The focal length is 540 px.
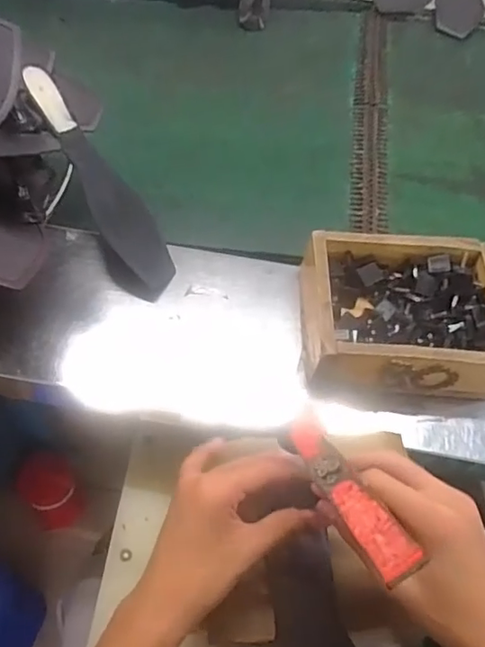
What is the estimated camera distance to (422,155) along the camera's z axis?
0.77 m

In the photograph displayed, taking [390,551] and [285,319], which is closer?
[390,551]

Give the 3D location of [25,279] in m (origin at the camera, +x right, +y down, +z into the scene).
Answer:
(-0.175, -0.035, 0.423)

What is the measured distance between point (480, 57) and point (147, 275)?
687 millimetres

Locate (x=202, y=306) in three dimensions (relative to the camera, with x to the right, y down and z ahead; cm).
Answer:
(-4.3, -1.6, 56.5)

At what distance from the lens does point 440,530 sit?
0.32m

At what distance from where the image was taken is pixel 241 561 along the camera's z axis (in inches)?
13.18

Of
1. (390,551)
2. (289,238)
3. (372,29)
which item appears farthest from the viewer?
(372,29)

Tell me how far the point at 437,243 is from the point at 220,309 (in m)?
0.22

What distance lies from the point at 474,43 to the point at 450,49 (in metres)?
0.05

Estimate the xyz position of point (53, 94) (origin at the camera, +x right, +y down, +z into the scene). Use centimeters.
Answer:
(-20.0, -23.8, 57.0)

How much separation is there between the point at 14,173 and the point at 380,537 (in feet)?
1.42

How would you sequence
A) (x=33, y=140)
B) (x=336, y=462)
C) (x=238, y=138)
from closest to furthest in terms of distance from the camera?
(x=336, y=462)
(x=33, y=140)
(x=238, y=138)

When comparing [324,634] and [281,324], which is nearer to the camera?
[324,634]

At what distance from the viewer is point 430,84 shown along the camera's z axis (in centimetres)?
86.3

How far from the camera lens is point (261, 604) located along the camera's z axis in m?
0.39

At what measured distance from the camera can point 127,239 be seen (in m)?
0.56

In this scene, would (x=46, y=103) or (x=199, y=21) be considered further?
(x=199, y=21)

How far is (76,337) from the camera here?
1.751 feet

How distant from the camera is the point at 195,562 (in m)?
0.33

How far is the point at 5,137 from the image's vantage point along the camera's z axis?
1.697 ft

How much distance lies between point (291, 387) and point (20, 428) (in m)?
0.75

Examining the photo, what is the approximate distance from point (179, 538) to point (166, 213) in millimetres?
421
